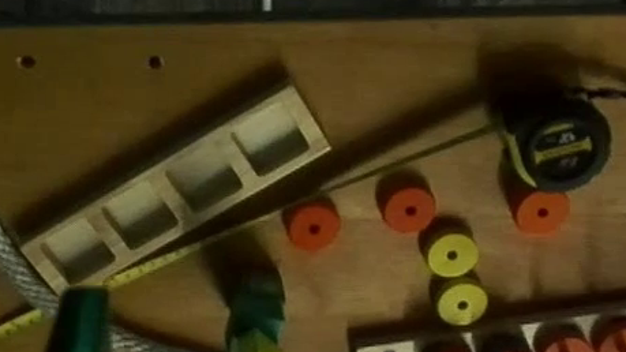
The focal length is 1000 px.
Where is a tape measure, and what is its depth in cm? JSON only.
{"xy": [555, 130], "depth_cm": 62.9}
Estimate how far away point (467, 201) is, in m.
0.686
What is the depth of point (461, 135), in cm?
66.3
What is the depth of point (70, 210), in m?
0.686
